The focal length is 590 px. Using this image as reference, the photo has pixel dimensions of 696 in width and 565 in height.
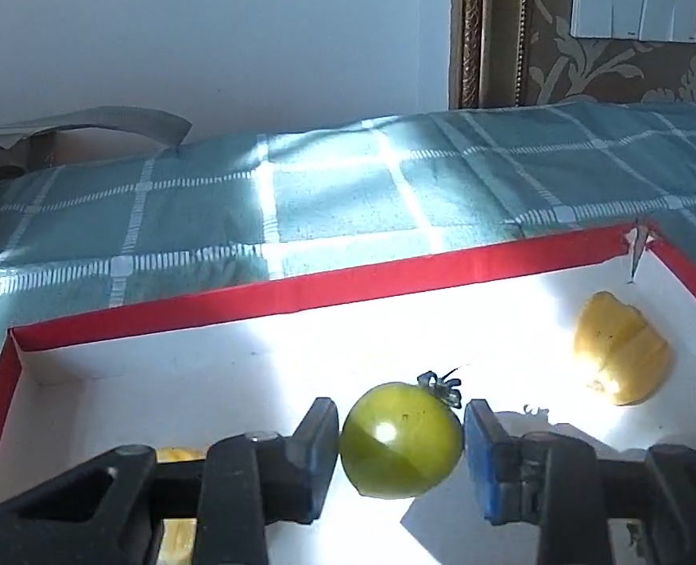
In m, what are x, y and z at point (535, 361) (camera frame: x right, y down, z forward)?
(0.081, 0.035, 0.246)

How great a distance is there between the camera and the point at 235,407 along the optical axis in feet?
0.765

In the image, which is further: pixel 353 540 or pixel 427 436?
pixel 353 540

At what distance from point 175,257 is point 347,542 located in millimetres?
198

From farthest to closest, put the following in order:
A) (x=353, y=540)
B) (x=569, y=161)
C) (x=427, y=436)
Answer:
1. (x=569, y=161)
2. (x=353, y=540)
3. (x=427, y=436)

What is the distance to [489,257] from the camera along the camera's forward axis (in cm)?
27.0

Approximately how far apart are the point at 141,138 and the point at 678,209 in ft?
1.387

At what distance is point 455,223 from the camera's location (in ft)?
1.156

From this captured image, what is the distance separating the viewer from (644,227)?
275 mm

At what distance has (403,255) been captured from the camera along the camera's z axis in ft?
1.065

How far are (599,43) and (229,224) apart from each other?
0.441 meters

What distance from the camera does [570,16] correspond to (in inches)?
20.69

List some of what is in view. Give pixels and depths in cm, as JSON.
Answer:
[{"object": "green tomato", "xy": [400, 450], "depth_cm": 13.3}, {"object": "red tray", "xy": [343, 279], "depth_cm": 26.1}]

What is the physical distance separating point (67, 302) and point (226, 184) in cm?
14.7

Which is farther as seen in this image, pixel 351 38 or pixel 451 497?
pixel 351 38

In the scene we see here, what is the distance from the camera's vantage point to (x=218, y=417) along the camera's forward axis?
0.752 feet

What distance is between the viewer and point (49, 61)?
20.68 inches

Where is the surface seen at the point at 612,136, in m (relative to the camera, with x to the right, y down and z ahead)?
(0.226, -0.126, 0.461)
